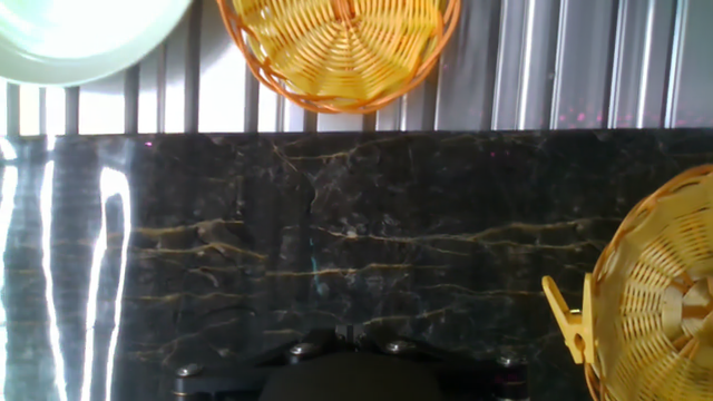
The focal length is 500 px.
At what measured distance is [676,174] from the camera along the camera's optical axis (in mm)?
340

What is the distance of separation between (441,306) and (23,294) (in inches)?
11.28

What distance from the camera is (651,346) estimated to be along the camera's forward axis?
338 mm

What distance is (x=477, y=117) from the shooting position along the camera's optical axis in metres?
0.34

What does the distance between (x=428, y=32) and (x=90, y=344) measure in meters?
0.31

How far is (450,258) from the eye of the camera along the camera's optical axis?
345 mm

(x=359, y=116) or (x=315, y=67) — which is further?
(x=359, y=116)

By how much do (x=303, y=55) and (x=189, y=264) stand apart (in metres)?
0.16

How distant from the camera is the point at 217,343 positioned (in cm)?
34.9

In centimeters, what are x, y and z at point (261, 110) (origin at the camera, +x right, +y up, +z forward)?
(-6.6, 5.7, 33.8)

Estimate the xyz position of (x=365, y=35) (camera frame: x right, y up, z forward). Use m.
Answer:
(0.004, 0.103, 0.322)

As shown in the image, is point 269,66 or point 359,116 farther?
point 359,116

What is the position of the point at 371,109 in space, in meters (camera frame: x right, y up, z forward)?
(0.007, 0.051, 0.295)

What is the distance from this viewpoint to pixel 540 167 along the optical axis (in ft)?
1.12

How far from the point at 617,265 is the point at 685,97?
12.4cm

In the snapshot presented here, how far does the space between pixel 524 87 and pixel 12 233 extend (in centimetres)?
35.9

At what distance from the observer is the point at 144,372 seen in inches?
13.79

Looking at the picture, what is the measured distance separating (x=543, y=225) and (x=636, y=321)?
0.09 meters

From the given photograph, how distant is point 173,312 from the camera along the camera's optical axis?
34.7 centimetres

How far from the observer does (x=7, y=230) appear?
0.34 metres
